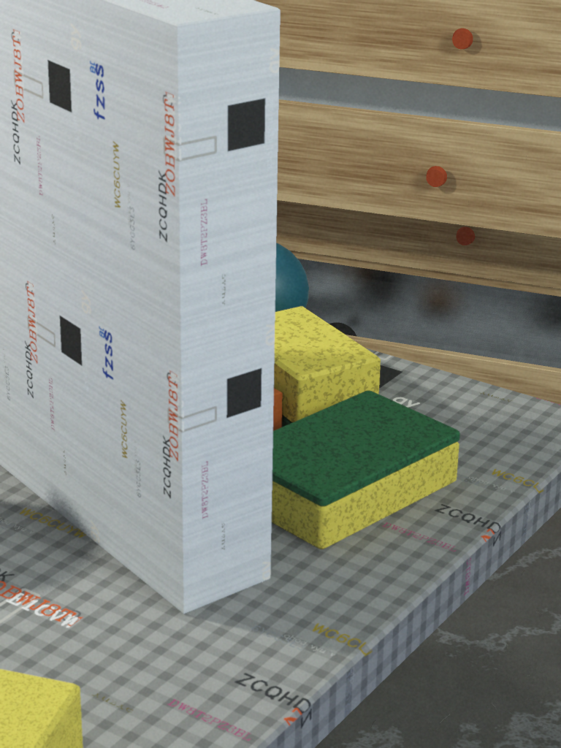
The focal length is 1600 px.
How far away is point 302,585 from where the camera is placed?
0.789 m

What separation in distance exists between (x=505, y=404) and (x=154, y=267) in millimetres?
336

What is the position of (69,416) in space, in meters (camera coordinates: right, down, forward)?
(-0.106, 0.022, 0.807)

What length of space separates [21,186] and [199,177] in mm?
144

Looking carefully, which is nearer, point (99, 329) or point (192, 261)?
point (192, 261)

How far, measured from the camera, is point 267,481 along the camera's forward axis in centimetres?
76.6

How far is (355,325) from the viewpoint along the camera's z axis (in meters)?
2.569

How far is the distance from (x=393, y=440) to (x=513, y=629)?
1.060 metres

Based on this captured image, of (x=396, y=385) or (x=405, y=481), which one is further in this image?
(x=396, y=385)

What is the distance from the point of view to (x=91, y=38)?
69.6cm

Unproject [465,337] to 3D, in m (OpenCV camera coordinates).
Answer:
(0.291, -0.057, 2.513)

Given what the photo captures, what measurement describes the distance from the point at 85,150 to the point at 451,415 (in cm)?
32.5

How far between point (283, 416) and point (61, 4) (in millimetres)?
313

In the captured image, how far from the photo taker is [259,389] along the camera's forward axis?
74.1 cm

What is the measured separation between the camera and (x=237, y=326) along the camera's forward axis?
2.357 ft

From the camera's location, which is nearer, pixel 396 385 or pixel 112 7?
pixel 112 7

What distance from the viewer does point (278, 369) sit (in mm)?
928

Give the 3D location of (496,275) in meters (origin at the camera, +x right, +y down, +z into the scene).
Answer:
(0.319, -0.146, 2.364)

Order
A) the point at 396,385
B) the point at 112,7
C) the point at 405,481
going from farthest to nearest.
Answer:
1. the point at 396,385
2. the point at 405,481
3. the point at 112,7

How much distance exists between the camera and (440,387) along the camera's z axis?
990 millimetres

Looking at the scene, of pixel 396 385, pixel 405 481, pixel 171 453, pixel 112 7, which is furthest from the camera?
pixel 396 385

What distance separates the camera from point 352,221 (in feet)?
7.891

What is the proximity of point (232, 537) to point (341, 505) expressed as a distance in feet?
0.242
